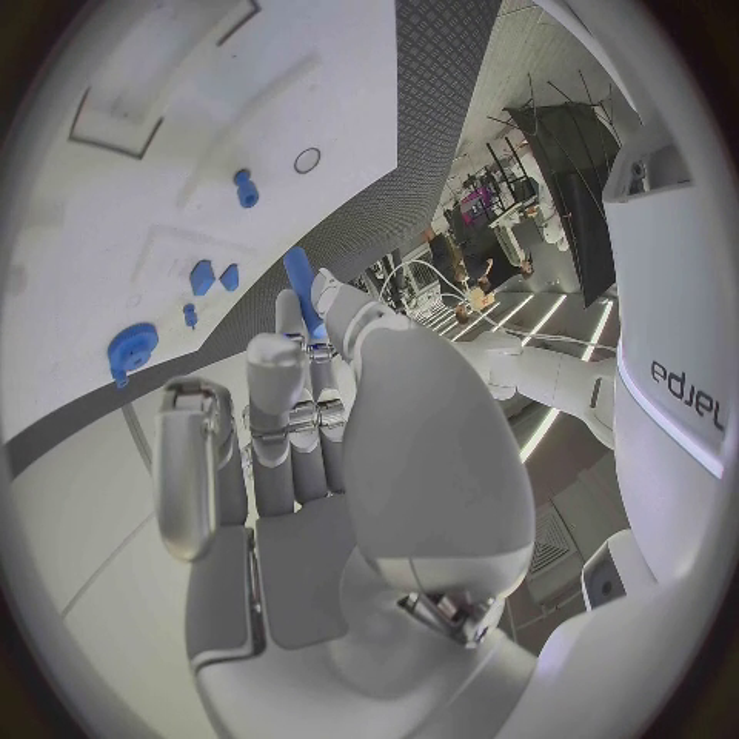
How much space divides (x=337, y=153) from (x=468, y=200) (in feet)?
8.801

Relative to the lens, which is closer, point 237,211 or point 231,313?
point 237,211

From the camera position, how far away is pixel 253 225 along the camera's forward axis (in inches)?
6.16

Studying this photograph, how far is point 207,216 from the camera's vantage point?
11.0 centimetres

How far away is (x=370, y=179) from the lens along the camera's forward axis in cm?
19.9

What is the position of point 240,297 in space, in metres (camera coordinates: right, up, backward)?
(-0.180, 0.083, -0.268)

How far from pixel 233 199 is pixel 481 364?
465 mm

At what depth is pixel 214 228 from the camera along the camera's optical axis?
4.96 inches

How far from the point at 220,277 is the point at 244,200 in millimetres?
107

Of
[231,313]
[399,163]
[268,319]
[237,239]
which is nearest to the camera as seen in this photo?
[237,239]

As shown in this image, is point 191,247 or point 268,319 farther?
point 268,319

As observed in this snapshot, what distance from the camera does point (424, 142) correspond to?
0.580 ft

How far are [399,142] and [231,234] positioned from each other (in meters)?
0.179

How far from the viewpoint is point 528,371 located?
35.3cm

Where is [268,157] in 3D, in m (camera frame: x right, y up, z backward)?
(-0.063, 0.114, -0.103)

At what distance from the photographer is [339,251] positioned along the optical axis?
362 mm

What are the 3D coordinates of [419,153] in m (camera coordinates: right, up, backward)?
(0.069, 0.210, -0.194)

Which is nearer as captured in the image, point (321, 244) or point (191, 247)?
point (191, 247)

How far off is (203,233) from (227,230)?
21 millimetres

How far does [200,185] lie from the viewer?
8.6 cm

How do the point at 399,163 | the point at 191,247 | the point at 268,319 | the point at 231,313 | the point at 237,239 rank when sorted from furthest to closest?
the point at 268,319 → the point at 231,313 → the point at 399,163 → the point at 237,239 → the point at 191,247

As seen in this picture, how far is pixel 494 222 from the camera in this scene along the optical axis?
200.5 centimetres
